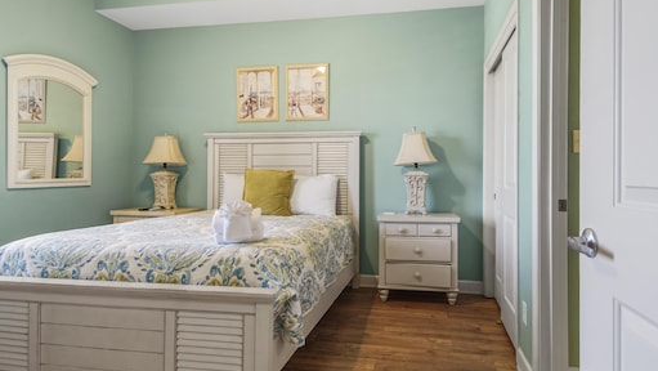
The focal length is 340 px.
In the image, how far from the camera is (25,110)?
2894mm

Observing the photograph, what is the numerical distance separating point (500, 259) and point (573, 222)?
124 cm

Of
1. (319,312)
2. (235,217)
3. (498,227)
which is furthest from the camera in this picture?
(498,227)

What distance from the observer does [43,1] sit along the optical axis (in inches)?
117

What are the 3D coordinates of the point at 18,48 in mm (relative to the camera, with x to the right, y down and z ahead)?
(-2361, -1060, 2822)

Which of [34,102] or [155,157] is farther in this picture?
[155,157]

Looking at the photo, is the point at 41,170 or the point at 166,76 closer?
the point at 41,170

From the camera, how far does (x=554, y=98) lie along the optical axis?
1381mm

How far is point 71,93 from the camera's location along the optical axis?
323 cm

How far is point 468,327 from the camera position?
2331 mm

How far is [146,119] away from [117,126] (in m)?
0.27

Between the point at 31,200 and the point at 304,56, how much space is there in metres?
2.57

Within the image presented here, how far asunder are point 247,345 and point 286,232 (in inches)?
30.7

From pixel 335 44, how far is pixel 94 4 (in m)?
2.31

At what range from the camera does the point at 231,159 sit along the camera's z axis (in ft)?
11.7

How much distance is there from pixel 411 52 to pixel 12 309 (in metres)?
3.18

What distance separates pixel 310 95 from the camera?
3.38 m

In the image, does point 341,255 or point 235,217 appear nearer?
point 235,217

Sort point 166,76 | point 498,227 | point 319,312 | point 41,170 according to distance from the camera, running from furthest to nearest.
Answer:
point 166,76 > point 41,170 > point 498,227 > point 319,312

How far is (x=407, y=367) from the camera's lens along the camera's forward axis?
188cm

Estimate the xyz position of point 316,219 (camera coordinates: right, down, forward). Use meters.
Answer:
(-0.09, 0.27, 2.76)

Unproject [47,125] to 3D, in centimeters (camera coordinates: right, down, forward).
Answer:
(-232, -51, 306)

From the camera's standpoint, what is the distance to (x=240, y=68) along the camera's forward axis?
3572 mm
